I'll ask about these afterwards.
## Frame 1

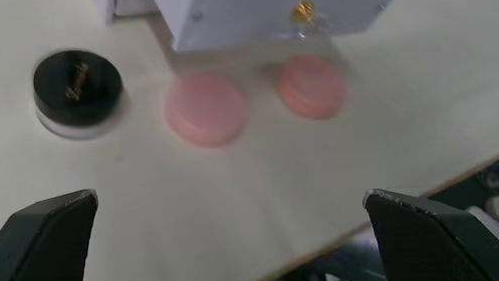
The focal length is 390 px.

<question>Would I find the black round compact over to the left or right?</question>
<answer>left</answer>
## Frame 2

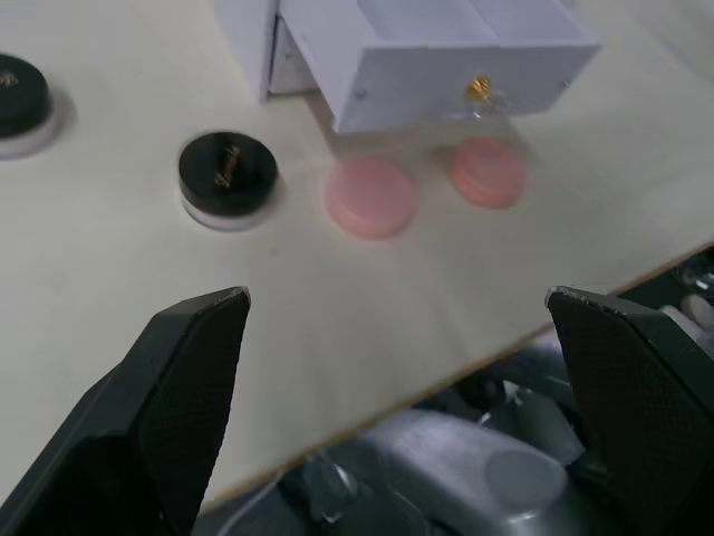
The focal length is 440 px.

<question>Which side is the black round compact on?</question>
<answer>left</answer>
